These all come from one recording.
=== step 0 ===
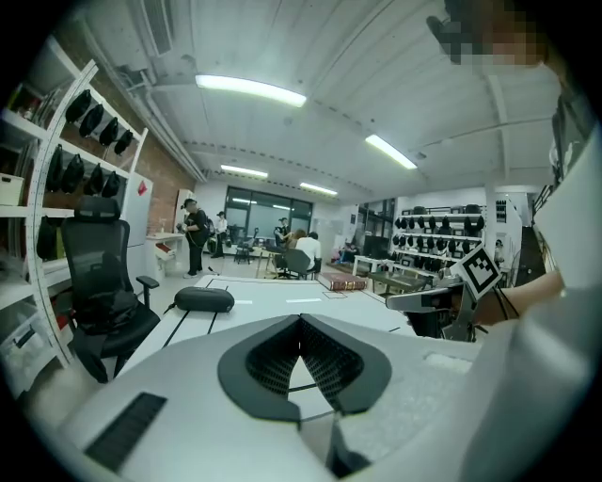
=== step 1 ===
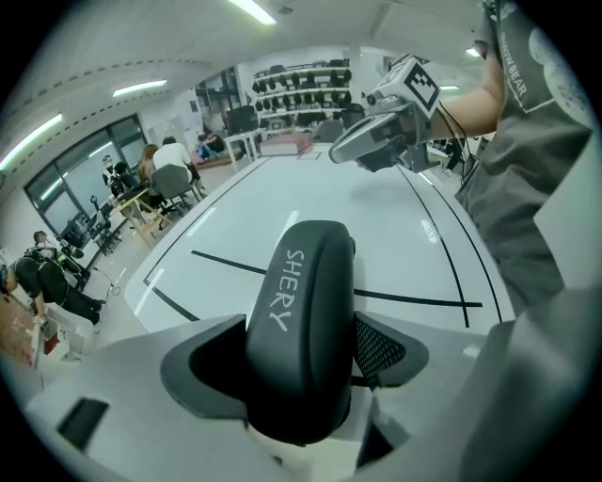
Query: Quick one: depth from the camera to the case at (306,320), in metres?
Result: Approx. 0.07 m.
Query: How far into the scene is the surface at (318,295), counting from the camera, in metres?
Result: Approx. 0.07 m.
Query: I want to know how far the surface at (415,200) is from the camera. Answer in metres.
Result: Approx. 0.23 m.
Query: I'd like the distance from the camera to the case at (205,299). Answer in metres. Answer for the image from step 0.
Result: Approx. 0.32 m.
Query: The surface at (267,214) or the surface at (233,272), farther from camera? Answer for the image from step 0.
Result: The surface at (267,214).
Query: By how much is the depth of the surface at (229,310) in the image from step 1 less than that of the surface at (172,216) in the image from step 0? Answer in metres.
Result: 2.78 m.
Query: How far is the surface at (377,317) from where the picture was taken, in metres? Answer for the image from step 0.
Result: Approx. 0.42 m.
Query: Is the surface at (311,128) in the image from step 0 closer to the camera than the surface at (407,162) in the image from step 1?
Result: No.
